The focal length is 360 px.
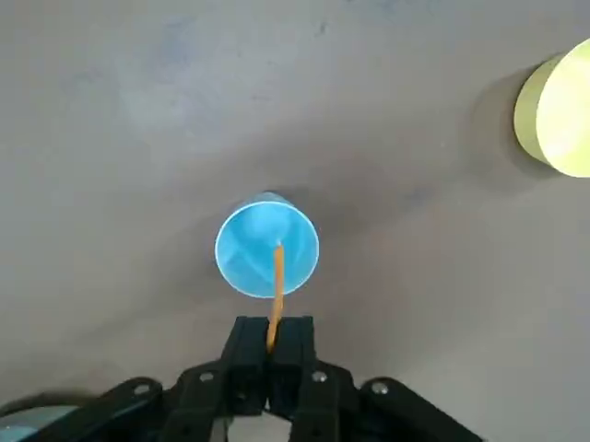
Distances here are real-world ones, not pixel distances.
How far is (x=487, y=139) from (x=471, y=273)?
142 millimetres

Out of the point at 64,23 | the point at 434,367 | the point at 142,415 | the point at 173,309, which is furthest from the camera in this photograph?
the point at 434,367

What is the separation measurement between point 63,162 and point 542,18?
17.35 inches

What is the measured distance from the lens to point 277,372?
11.1cm

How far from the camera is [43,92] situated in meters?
0.29

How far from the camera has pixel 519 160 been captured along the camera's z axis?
354mm

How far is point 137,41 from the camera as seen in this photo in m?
0.28

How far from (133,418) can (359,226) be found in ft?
0.94

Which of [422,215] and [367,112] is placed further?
[422,215]

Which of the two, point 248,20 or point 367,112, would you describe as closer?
point 248,20

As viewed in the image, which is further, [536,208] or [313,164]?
[536,208]

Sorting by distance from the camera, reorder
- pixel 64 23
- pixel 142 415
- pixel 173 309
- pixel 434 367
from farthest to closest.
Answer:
pixel 434 367 > pixel 173 309 > pixel 64 23 > pixel 142 415

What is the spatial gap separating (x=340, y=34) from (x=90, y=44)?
0.664 ft

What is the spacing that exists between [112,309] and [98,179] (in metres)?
0.13

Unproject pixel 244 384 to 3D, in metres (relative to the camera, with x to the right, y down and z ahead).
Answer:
(-0.016, 0.049, 0.108)

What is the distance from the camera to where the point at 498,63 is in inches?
12.76

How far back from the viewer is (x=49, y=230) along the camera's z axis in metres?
0.32

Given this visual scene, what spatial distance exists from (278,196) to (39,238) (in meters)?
0.22

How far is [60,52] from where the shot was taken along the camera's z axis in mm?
279

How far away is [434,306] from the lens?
0.39 meters

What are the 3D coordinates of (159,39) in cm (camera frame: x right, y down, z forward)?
(-11.1, -15.0, 28.5)

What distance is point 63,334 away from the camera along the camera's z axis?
0.35 meters

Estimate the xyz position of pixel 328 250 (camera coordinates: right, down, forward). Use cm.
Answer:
(3.1, 2.5, 35.5)
